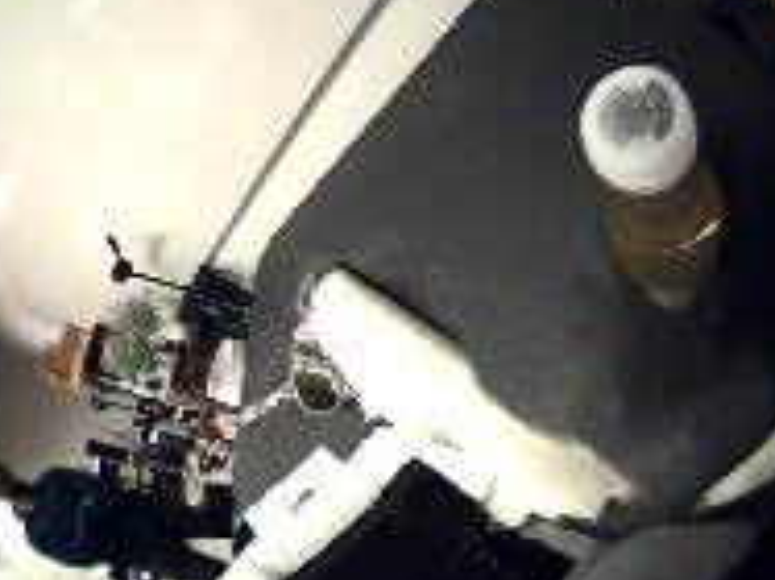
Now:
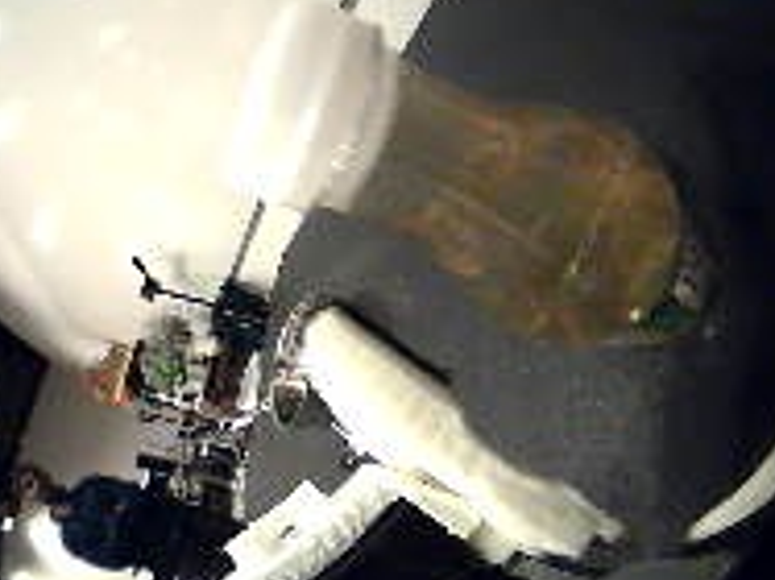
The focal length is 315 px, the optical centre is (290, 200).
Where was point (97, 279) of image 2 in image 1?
[55, 256]
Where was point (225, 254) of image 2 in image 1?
[200, 239]
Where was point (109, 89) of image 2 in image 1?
[111, 52]
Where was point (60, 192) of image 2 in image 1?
[33, 161]
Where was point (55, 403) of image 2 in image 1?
[4, 388]
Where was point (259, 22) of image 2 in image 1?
[291, 4]
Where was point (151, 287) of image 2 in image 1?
[123, 269]
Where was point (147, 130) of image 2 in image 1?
[145, 101]
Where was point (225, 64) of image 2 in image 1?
[247, 41]
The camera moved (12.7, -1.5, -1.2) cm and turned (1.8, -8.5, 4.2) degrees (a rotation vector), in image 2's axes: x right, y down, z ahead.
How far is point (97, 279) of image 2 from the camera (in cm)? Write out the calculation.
Same point in image 1: (55, 256)
Lens distortion: too large to triangulate
Depth by eye ≈ 156.4 cm
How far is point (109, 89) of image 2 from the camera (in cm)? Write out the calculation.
Same point in image 1: (111, 52)
Lens distortion: too large to triangulate
Depth by eye ≈ 76.2 cm
